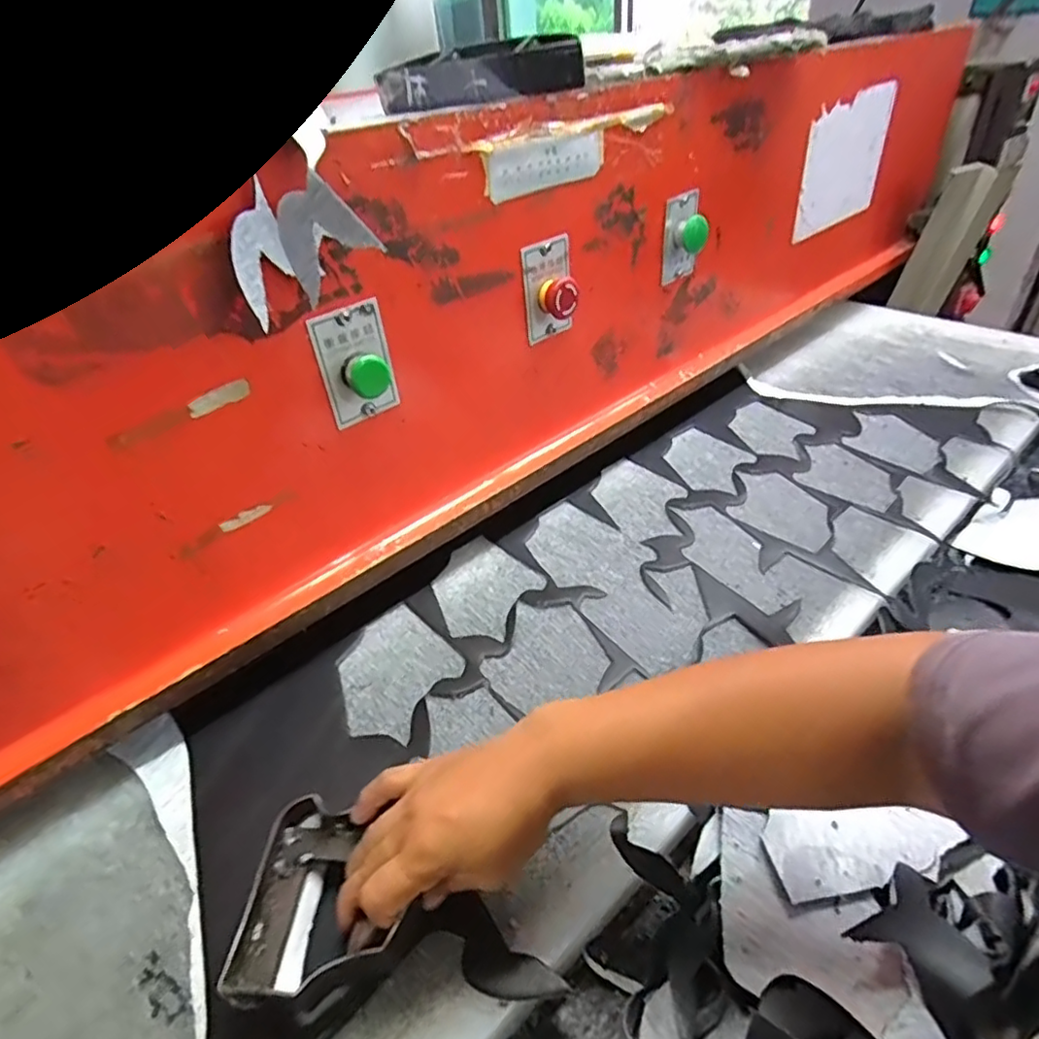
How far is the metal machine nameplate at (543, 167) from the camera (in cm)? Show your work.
Edges: (486, 178), (603, 149)
Real span ≈ 10.3 cm
Apparent span = √((603 − 486)² + (178 − 149)²) = 121 px
Focal length ≈ 610 px
Depth = focal length × real span ÷ apparent span = 610 × 10.3 ÷ 121 = 51.9 cm
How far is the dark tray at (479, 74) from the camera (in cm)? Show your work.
Edges: (377, 91), (583, 57)
Real span ≈ 17.5 cm
Apparent span = √((583 − 377)² + (91 − 57)²) = 209 px
Depth = focal length × real span ÷ apparent span = 610 × 17.5 ÷ 209 = 51.1 cm
